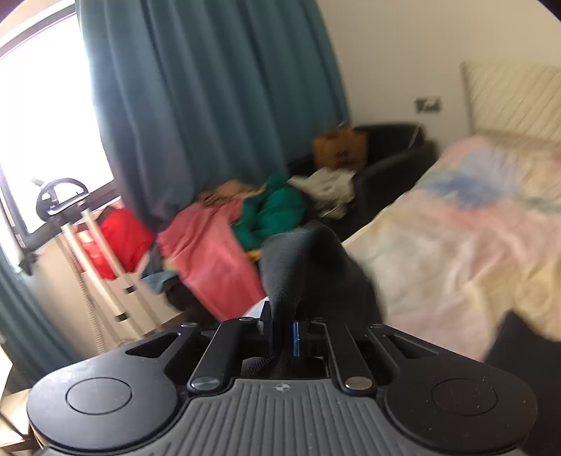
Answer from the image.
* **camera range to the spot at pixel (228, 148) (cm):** 134.7
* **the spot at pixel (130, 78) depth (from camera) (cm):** 95.3
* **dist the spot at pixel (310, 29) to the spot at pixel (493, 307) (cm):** 192.7
